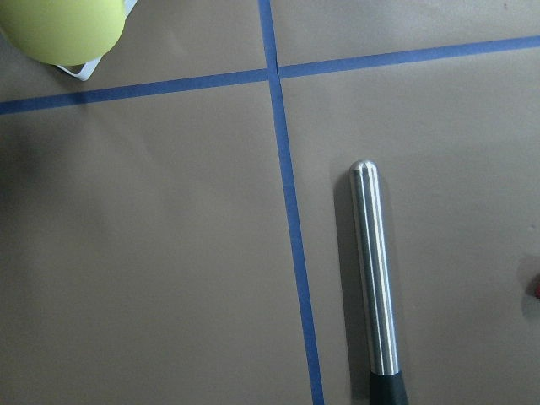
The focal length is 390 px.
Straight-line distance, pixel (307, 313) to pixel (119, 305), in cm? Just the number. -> 16
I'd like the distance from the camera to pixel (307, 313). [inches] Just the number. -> 13
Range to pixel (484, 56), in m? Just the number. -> 0.33
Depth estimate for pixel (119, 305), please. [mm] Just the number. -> 324
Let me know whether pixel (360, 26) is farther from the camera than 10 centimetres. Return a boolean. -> True
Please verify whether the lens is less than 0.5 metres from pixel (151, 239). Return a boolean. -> True
